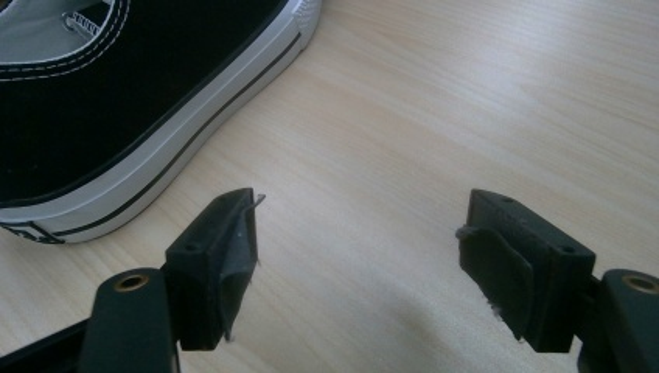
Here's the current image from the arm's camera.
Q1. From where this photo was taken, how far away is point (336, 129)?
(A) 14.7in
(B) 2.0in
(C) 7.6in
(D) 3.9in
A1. (C) 7.6in

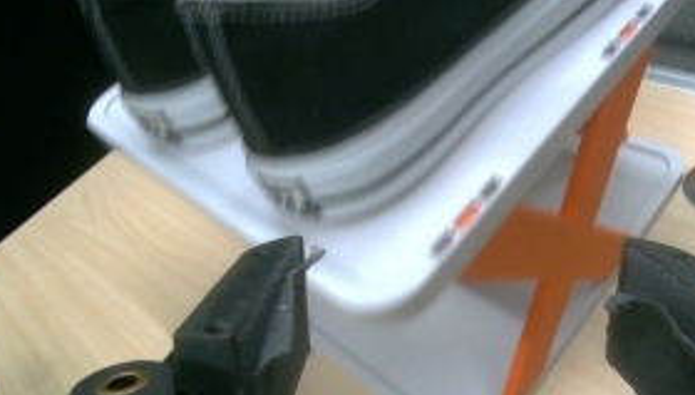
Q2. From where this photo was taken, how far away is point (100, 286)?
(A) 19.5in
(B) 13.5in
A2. (A) 19.5in

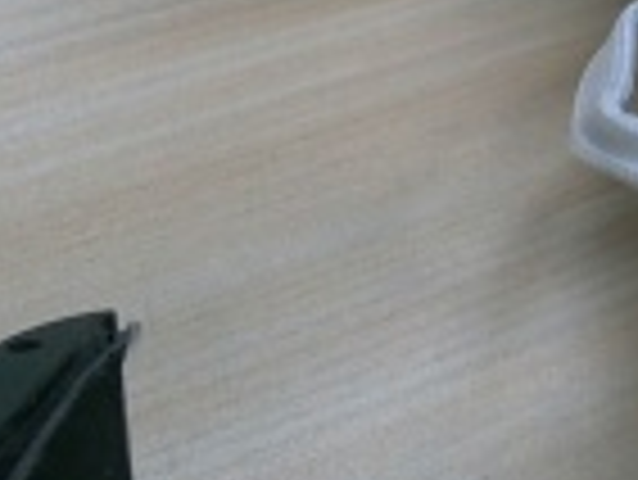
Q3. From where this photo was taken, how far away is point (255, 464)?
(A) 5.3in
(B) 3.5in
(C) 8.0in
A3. (A) 5.3in

